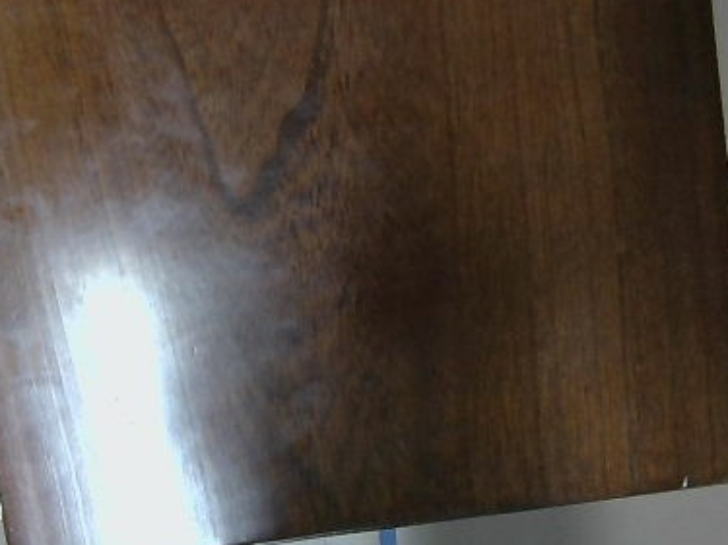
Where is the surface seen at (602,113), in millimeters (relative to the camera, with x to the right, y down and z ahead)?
(70, -47, 270)

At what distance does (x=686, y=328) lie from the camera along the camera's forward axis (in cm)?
28.1

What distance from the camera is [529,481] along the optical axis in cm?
28.6

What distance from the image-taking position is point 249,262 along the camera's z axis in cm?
27.3

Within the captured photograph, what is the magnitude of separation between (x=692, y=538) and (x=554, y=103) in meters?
0.388

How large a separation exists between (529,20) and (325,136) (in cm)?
6.8

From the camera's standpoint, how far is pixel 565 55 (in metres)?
0.271

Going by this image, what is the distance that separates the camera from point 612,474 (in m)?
0.287

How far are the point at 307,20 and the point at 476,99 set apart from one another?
0.180 ft

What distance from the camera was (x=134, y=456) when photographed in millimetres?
281

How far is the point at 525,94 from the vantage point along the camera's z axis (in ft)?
0.898

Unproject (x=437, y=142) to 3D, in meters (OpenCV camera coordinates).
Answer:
(0.022, -0.038, 0.269)

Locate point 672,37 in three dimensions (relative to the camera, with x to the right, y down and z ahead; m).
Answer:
(0.090, -0.068, 0.267)

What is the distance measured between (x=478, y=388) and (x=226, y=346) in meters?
0.079

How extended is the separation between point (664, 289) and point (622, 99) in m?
0.059

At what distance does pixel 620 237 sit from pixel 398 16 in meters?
0.093

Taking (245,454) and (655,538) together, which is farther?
(655,538)

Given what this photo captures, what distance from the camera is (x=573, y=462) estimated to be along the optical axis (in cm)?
28.6

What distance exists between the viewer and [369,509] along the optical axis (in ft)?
0.937

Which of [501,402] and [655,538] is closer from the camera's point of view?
[501,402]

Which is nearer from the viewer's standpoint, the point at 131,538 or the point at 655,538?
the point at 131,538
